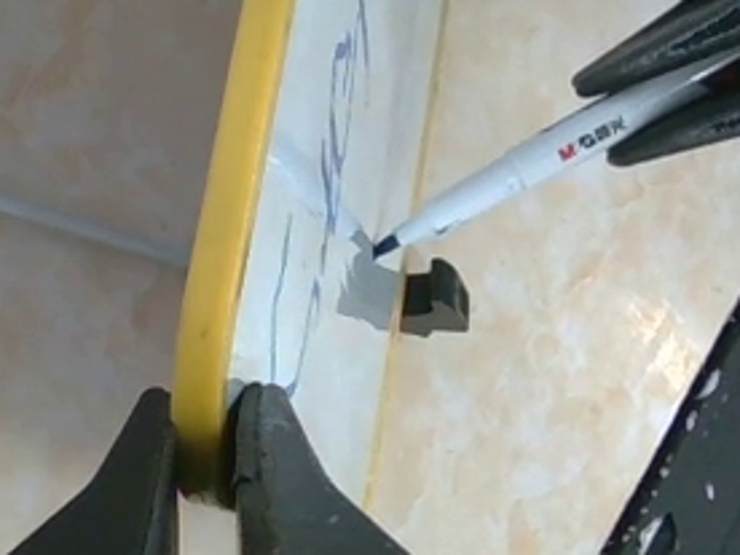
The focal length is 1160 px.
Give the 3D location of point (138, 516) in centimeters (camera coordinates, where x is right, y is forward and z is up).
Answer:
(-2.0, 10.0, -2.1)

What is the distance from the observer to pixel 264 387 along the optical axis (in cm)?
14.7

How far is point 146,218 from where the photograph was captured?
1.044 ft

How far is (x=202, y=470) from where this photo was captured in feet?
0.374

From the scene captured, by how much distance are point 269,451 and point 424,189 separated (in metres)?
0.267

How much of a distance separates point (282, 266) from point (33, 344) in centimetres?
16.3

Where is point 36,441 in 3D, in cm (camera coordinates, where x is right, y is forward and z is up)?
(-8.7, 29.4, -4.3)

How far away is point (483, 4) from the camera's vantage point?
40.9cm

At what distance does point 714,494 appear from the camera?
1.458ft

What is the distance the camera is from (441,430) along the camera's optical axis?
37.5cm

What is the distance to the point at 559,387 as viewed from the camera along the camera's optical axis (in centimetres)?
40.8

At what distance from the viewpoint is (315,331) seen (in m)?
0.194

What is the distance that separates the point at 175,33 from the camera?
33.0 cm

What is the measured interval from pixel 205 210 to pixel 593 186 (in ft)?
1.034

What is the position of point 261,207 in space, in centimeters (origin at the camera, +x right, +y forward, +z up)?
(-1.3, 13.4, 0.8)

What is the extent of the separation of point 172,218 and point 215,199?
0.640ft
